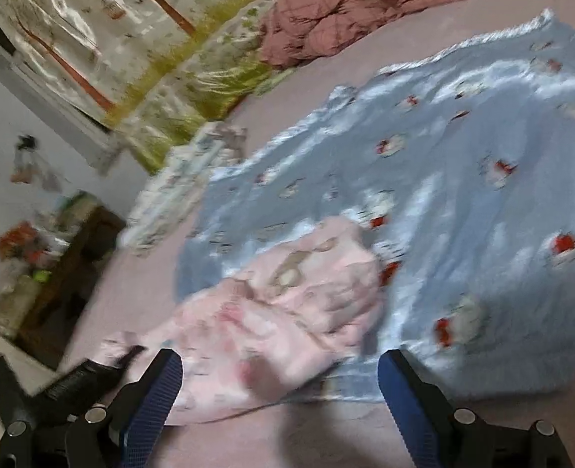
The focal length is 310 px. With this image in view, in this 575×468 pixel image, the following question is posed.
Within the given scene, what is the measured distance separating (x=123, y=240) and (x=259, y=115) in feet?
1.533

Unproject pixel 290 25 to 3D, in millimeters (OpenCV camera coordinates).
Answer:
(15, -651, 792)

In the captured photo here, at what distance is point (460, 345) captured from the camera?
0.323 feet

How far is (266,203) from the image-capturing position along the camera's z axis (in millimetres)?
352

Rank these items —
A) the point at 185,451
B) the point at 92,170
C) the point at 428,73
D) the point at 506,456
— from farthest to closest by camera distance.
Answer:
the point at 92,170 > the point at 428,73 > the point at 185,451 > the point at 506,456

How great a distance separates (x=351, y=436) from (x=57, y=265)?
5.096 ft

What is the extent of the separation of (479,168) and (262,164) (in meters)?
0.338

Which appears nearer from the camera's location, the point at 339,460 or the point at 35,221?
the point at 339,460

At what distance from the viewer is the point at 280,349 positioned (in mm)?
135

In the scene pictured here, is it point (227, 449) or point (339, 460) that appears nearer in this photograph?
point (339, 460)

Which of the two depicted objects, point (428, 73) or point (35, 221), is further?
point (35, 221)

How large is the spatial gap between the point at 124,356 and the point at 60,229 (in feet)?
5.273

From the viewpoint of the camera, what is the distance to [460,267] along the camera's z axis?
0.119 metres

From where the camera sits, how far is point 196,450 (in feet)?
0.531

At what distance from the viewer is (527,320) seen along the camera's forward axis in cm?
8.3

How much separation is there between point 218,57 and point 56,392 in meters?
1.296

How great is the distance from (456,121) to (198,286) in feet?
0.951

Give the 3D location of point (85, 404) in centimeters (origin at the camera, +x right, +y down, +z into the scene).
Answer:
(-15.3, 12.3, 16.7)

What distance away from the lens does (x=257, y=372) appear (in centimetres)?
13.5

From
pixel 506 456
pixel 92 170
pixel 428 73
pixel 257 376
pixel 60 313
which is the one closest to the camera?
pixel 506 456

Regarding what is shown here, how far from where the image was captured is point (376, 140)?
279 mm

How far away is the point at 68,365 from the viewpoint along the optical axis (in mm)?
601

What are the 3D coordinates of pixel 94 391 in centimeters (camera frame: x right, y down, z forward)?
(-15.1, 11.7, 17.9)
